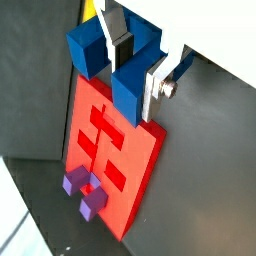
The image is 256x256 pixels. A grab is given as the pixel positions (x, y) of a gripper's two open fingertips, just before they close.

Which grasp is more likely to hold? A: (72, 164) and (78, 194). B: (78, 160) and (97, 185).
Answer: A

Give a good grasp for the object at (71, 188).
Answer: [[68, 168], [86, 191]]

